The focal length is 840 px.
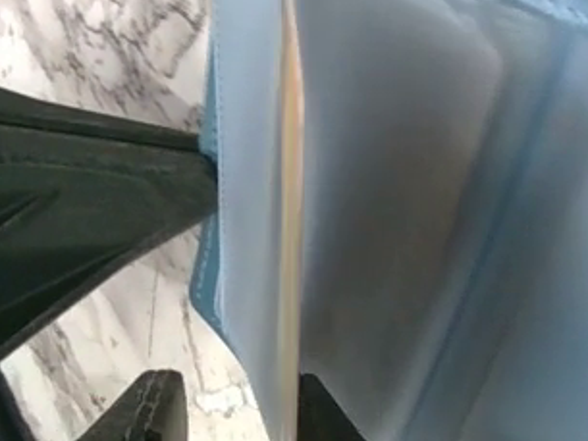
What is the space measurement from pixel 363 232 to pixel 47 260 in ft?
0.25

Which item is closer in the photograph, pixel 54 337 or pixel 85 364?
pixel 85 364

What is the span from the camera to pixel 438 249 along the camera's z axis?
0.14 m

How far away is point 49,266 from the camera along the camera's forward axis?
184mm

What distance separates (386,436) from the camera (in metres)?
0.15

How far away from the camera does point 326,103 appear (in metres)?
0.15

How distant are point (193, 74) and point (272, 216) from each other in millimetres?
51

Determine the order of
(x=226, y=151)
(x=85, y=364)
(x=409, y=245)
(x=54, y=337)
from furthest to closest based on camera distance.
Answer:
(x=54, y=337)
(x=85, y=364)
(x=226, y=151)
(x=409, y=245)

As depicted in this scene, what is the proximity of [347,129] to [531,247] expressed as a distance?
0.140 feet

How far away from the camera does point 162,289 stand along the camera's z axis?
0.752 ft

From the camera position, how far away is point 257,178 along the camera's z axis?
168mm

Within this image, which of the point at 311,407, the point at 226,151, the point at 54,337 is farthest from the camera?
the point at 54,337

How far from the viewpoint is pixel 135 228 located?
7.13 inches

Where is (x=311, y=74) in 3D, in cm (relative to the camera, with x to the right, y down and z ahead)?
(0.3, -2.6, 15.5)

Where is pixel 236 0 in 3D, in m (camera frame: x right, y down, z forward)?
(-0.012, -0.044, 0.171)

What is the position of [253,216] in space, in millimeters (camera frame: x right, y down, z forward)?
(-8, -1, 172)

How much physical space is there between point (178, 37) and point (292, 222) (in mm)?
68

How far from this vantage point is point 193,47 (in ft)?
0.65

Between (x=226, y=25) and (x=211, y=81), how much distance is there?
1.2 cm

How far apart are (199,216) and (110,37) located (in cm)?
8.0

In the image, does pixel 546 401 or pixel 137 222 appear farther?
pixel 137 222

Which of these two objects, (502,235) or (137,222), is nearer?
(502,235)

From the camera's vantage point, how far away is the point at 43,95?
287 mm
